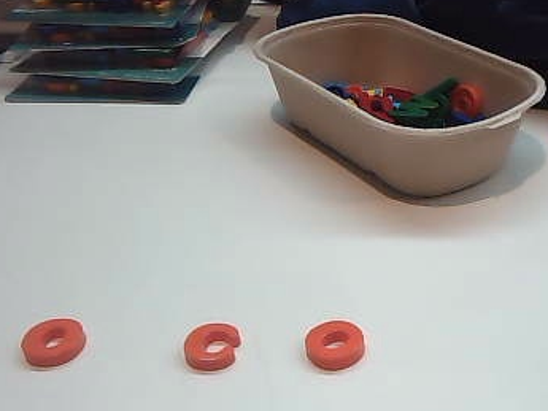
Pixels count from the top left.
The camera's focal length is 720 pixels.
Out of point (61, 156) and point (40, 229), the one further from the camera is point (61, 156).
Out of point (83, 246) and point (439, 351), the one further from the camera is point (83, 246).
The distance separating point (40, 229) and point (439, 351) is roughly 22 cm.
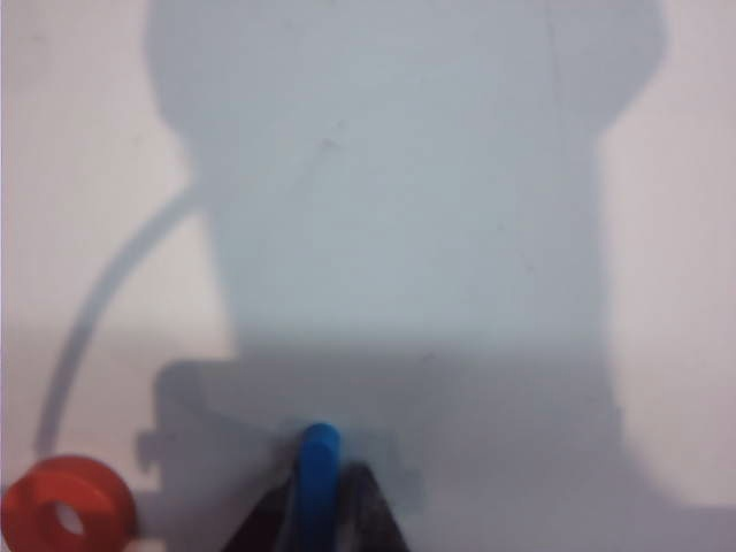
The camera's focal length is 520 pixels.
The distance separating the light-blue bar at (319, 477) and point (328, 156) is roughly 5 cm.
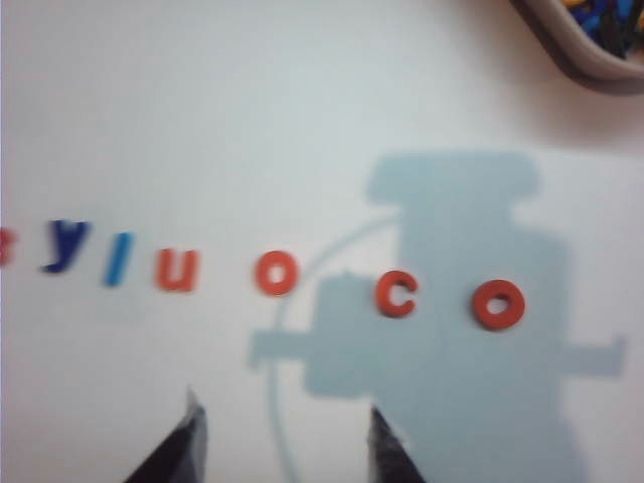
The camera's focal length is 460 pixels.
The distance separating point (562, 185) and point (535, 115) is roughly 4 cm.
